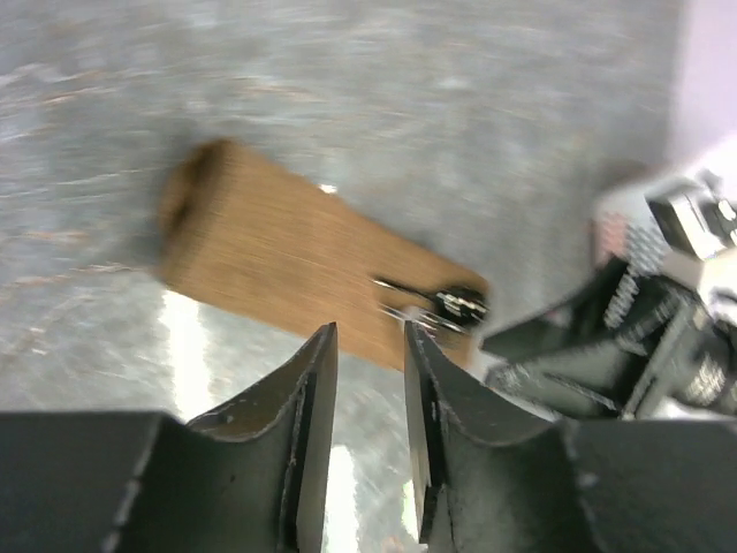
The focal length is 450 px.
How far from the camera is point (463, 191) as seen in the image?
36.4cm

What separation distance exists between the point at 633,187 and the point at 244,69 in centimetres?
42.3

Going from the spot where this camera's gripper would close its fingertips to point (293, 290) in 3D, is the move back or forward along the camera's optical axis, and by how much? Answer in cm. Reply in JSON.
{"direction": "forward", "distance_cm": 9.8}

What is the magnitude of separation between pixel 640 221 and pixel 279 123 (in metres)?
0.39

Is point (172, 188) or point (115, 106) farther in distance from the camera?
point (172, 188)

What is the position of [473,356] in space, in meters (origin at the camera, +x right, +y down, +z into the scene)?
(0.089, 0.071, 0.408)

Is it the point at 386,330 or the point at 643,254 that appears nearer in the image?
the point at 386,330

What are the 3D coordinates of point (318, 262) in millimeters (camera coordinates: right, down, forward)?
(-32, -9, 252)

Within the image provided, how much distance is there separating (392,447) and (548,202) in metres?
0.28

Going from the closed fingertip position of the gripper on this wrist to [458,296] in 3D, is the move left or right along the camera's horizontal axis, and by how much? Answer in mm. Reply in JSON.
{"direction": "right", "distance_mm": 63}

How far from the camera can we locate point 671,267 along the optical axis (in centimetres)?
29.3

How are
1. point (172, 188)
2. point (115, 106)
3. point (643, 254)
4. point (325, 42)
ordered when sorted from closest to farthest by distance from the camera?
1. point (115, 106)
2. point (172, 188)
3. point (325, 42)
4. point (643, 254)

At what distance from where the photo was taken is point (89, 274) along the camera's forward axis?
0.20 metres

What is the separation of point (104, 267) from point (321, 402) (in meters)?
0.16

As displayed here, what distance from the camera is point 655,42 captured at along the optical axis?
1.831 feet

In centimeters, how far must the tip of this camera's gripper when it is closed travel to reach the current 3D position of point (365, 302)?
13.3

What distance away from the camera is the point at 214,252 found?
0.22 meters

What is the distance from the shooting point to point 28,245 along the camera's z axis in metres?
0.19

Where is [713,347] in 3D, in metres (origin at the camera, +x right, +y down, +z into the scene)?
(0.205, 0.042, 0.270)

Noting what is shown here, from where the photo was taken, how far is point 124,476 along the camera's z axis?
31 millimetres

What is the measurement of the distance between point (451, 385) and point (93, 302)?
184 mm

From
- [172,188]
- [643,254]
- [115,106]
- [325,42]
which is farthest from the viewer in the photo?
[643,254]

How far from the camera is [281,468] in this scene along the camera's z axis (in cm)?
6.1

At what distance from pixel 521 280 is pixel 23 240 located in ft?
1.26

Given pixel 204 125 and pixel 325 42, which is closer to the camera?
pixel 204 125

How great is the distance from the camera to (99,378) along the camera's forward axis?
21.3cm

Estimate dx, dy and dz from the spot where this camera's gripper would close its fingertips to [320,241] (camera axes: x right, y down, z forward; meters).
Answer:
(-0.029, -0.039, 0.102)
